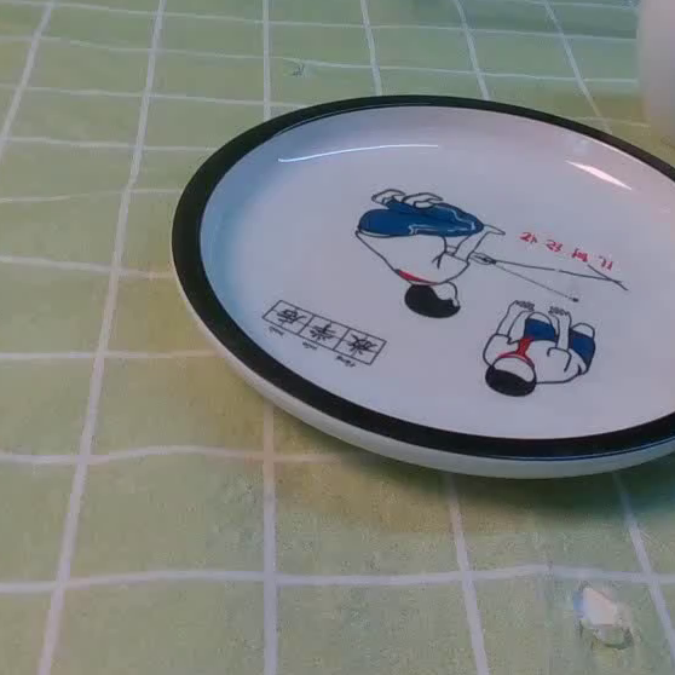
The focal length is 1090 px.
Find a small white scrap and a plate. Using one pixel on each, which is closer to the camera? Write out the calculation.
Small white scrap: pixel (598, 610), depth ≈ 26.3 cm
Plate: pixel (474, 286), depth ≈ 35.2 cm
Depths: 26.3 < 35.2
Answer: small white scrap
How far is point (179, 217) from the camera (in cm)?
33.2
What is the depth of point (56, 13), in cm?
48.4
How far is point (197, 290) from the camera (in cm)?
30.5
